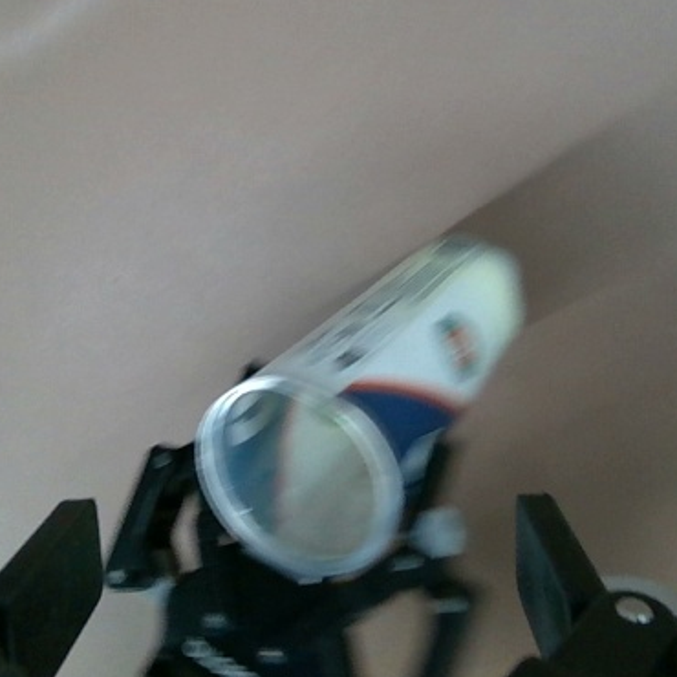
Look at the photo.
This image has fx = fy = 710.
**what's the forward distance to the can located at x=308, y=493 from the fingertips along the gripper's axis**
Measured along the approach axis, the fingertips are short of the can located at x=308, y=493 by 0.094 m.

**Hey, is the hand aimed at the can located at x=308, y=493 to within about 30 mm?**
Nope

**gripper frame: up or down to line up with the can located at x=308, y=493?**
In the gripper's frame, the vertical direction toward the can located at x=308, y=493 is down.

